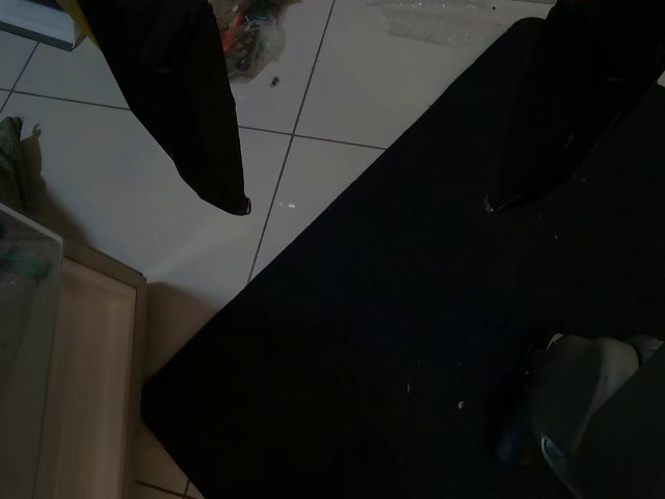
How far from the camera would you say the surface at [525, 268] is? Approximately 0.597 meters.
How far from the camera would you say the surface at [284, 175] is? Approximately 0.686 meters.
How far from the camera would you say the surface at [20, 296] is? Approximately 0.312 meters.
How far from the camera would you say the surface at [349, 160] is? Approximately 0.682 meters.
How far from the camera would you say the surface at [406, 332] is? Approximately 0.589 meters.
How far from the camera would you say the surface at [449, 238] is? Approximately 0.623 meters.
